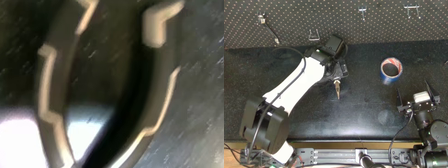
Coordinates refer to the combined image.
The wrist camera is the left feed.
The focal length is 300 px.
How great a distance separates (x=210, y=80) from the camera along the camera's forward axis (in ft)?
0.49

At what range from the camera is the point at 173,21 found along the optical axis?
12.3cm

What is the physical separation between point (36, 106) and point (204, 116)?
0.08 meters

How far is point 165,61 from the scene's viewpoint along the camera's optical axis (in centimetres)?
12.5

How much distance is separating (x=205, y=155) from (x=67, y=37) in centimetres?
9.5

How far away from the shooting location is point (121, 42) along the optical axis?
0.437 feet

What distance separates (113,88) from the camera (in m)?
0.14

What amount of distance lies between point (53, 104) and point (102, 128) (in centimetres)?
3.2

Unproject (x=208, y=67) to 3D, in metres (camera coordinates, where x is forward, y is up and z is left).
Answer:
(0.148, 0.007, -0.042)

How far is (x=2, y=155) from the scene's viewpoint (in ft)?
0.43

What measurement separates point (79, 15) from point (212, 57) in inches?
2.62

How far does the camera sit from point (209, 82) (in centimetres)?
15.0

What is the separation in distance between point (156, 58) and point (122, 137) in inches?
1.47

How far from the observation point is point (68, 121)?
5.33 inches

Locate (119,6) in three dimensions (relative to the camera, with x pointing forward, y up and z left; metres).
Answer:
(0.129, 0.032, -0.002)

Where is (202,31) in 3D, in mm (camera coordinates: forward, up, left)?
(142, 22, -37)

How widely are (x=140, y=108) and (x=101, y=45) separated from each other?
31 millimetres

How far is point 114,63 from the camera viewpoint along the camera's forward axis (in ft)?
0.44
